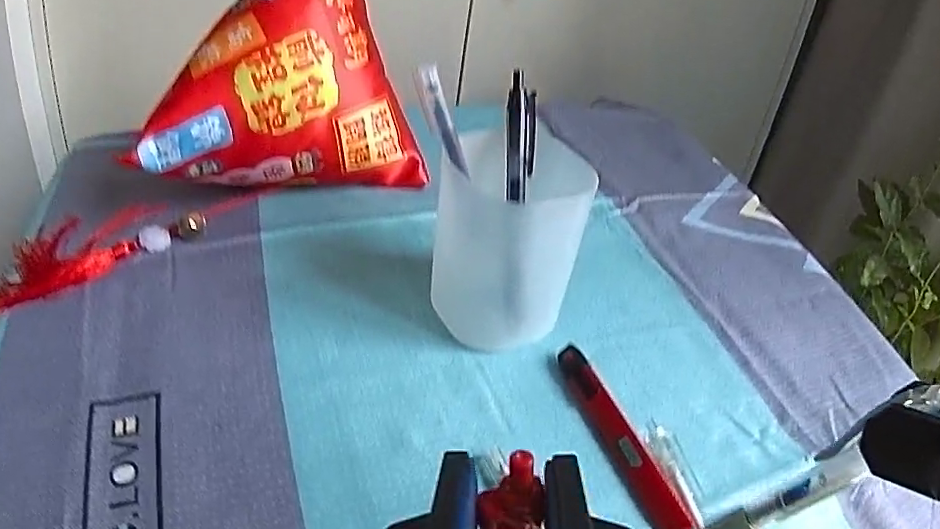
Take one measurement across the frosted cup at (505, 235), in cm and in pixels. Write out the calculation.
Physical size ≈ 7.0 cm
Opposite edges: (436, 230), (580, 242)
Size in the image = √((580 - 436)² + (242 - 230)²) = 144 px
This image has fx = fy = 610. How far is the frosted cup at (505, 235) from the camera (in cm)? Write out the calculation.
Distance from the camera = focal length · physical size / size in the image = 610 · 7.0 / 144 = 29.7 cm
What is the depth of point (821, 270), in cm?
44.6
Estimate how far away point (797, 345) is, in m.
0.37
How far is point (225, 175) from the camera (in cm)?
35.2
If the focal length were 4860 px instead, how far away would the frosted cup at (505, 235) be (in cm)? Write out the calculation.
Distance from the camera = focal length · physical size / size in the image = 4860 · 7.0 / 144 = 236.2 cm
